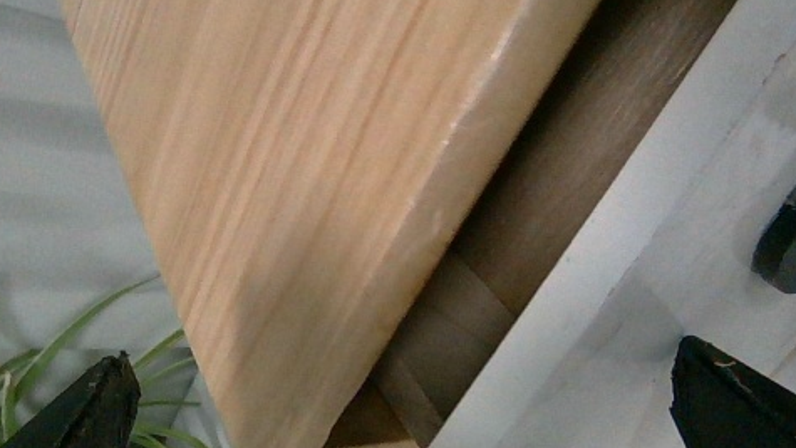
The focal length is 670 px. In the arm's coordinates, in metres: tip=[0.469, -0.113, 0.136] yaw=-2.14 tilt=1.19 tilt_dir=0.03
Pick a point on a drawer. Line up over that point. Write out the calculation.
Drawer: at (592, 348)
Going straight down, the gripper lands at: (382, 344)
Offset right in the picture ≈ 0.026 m
Offset up in the picture ≈ -0.002 m
Picture right, in the arm's axes = (cos(yaw), sin(yaw)) = (cos(-2.14), sin(-2.14)) = (-0.539, -0.842)
Picture up, in the arm's axes = (-sin(yaw), cos(yaw)) = (0.842, -0.539)
Move = offset right × picture right + offset up × picture up = 0.026 × (-0.539, -0.842) + (-0.002) × (0.842, -0.539) = (-0.016, -0.021) m
Target = tip + move = (0.469, -0.113) + (-0.016, -0.021) = (0.453, -0.134) m
Distance to move = √((-0.016)² + (-0.021)²) = 0.026 m
Lined up to begin with (within 0.02 m)? 0.026 ≥ 0.02, so no
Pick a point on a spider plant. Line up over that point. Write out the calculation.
Spider plant: at (7, 380)
Going straight down, the gripper lands at: (382, 344)
Offset right in the picture ≈ -0.433 m
Offset up in the picture ≈ 0.023 m, ignoring height (the point only appears below the landing spot because of the viewpoint)
Picture right, in the arm's axes = (cos(yaw), sin(yaw)) = (cos(-2.14), sin(-2.14)) = (-0.539, -0.842)
Picture up, in the arm's axes = (-sin(yaw), cos(yaw)) = (0.842, -0.539)
Move = offset right × picture right + offset up × picture up = -0.433 × (-0.539, -0.842) + 0.023 × (0.842, -0.539) = (0.253, 0.352) m
Target = tip + move = (0.469, -0.113) + (0.253, 0.352) = (0.722, 0.239) m
Distance to move = √(0.253² + 0.352²) = 0.433 m
Lined up to begin with (within 0.02 m)? 0.433 ≥ 0.02, so no
